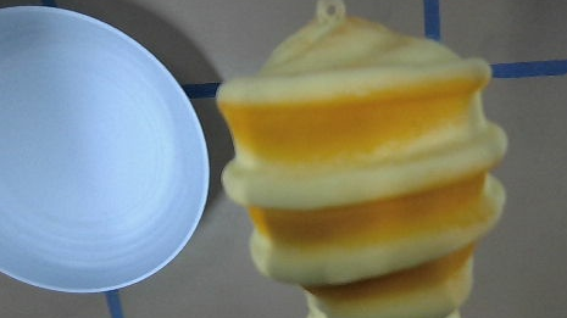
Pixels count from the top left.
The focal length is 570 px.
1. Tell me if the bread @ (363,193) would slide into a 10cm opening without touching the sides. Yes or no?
Yes.
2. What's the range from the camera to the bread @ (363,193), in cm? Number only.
9.9
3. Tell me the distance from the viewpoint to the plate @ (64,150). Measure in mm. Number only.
393
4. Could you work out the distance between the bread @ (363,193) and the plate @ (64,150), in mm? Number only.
352
